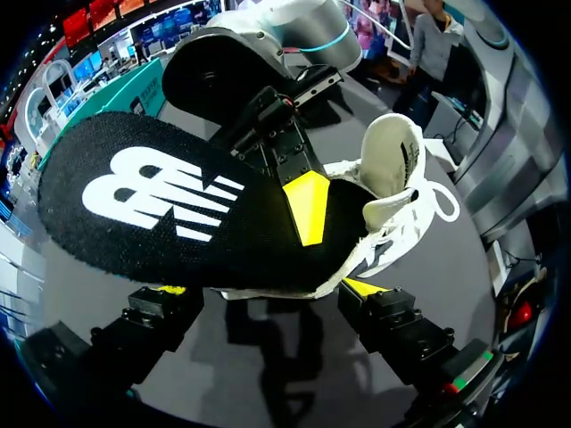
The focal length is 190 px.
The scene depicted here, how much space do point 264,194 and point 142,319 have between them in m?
0.079

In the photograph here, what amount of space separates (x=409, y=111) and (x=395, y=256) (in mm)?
2779

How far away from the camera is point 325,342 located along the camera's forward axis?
0.157 meters

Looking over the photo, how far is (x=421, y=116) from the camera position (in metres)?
1.617

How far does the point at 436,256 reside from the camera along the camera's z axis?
193 millimetres

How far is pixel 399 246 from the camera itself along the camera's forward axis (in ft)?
0.573

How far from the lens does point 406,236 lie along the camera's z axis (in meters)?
0.174

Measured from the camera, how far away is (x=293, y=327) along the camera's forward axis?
0.549ft

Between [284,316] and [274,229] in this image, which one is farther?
[284,316]

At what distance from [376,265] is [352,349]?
0.321 ft

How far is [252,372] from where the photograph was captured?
141mm

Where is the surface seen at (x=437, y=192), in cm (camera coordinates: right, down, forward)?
(28.4, -3.6, 24.7)

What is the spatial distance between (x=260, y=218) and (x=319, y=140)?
263 mm

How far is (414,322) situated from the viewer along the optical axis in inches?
2.15

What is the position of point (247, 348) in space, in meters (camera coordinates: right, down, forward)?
(-0.032, 0.140, 0.156)

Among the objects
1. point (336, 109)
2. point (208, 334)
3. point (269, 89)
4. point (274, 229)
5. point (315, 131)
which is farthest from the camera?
point (336, 109)

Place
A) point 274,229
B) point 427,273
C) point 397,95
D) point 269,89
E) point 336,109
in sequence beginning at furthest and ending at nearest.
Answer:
point 397,95, point 336,109, point 427,273, point 269,89, point 274,229

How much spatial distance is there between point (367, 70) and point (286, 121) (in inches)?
144.42

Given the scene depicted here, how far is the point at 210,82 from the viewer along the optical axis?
0.096 meters

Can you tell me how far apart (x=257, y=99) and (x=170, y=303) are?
0.133m

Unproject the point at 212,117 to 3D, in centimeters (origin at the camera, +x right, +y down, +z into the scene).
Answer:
(-5.1, -7.4, 12.8)

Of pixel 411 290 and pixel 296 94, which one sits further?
pixel 411 290

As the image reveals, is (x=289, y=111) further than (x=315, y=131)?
No
